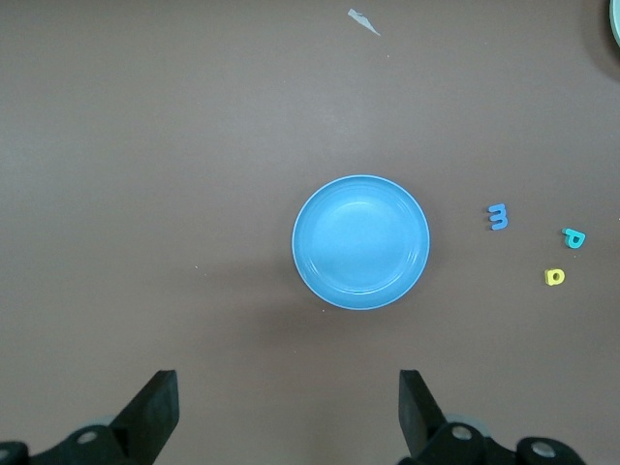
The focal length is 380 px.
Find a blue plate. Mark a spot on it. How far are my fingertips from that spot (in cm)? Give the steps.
Where the fingertips would meet: pixel (289, 378), depth ≈ 16.4 cm
Blue plate: pixel (360, 232), depth ≈ 55.7 cm
Forward = object depth - fingertip depth = 55.7 - 16.4 = 39.3 cm
Right of the fingertips ≈ 8.1 cm
Down from the fingertips ≈ -6.9 cm
Straight-line distance = sqrt(forward^2 + right^2 + down^2) = sqrt(39.3^2 + 8.1^2 + (-6.9)^2) = 40.7 cm
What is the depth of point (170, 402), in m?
0.14
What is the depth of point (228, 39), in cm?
52.4
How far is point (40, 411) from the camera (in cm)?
60.3
